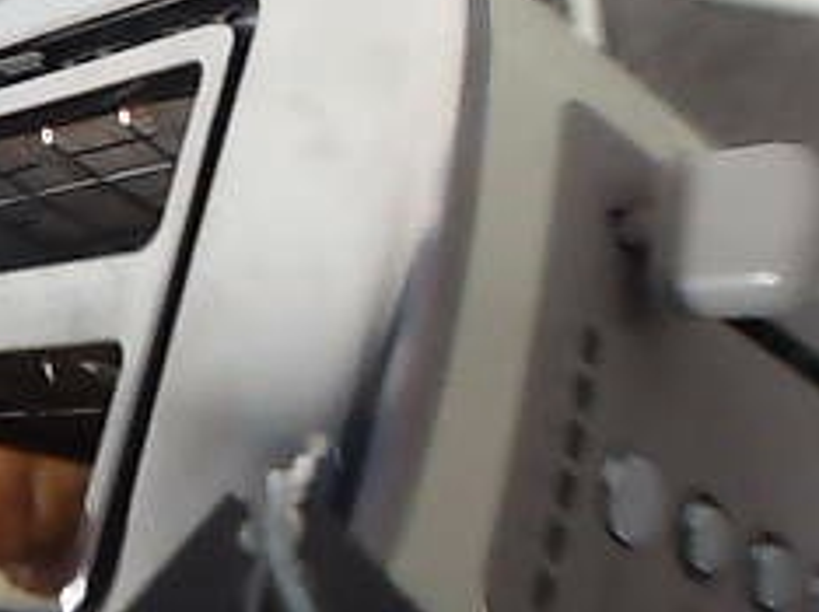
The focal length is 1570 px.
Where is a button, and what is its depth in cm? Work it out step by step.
Pixel: (631, 477)
Edge pixels: (635, 456), (635, 547)
Size in pixels = 547 - 456 = 91 px
True size ≈ 1.4 cm
Distance = focal length · true size / size in pixels = 1570 · 1.4 / 91 = 24.2 cm
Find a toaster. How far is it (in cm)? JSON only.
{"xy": [274, 187], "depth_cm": 24.4}
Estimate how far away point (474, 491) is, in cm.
22.0
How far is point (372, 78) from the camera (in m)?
0.241
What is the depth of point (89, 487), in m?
0.261
